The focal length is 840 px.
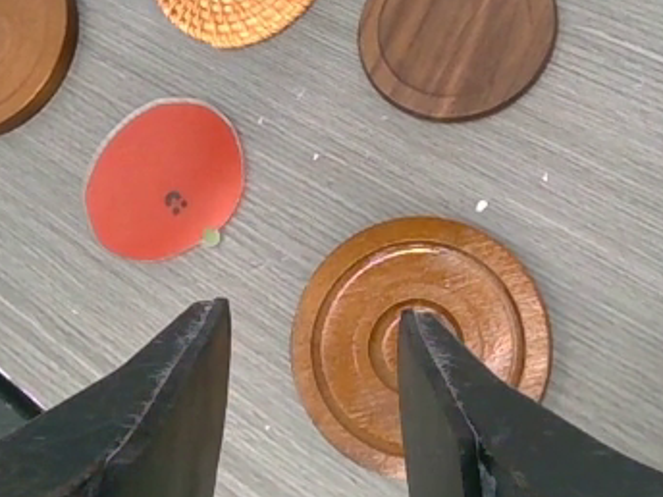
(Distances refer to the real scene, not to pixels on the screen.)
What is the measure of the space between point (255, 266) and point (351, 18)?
0.419 feet

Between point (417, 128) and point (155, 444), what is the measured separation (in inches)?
12.04

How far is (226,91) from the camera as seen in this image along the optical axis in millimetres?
410

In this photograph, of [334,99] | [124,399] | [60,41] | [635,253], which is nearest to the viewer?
[124,399]

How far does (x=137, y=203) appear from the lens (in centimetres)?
41.0

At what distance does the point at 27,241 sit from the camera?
426mm

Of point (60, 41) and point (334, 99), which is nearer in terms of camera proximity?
point (334, 99)

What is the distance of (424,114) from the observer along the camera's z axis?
0.37m

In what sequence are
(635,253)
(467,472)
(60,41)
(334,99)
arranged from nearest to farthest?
(467,472)
(635,253)
(334,99)
(60,41)

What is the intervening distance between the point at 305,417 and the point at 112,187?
0.15 metres

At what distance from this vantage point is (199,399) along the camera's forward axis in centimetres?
11.6

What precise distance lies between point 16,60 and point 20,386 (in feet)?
0.56

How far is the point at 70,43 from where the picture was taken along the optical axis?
43.6 centimetres

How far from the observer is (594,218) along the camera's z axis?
34.8 centimetres

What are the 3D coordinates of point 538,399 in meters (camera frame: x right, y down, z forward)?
(0.082, 0.060, 0.333)

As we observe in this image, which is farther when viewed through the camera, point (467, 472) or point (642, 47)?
point (642, 47)

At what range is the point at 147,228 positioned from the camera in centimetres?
40.6

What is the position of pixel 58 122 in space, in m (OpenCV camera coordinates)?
(-0.144, -0.066, 0.435)

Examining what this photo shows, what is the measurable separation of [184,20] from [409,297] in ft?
0.61

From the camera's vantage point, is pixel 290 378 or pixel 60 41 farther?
pixel 60 41

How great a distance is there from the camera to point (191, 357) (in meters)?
0.11

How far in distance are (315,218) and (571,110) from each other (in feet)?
0.40

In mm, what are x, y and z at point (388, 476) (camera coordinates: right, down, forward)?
(23, 94, 346)
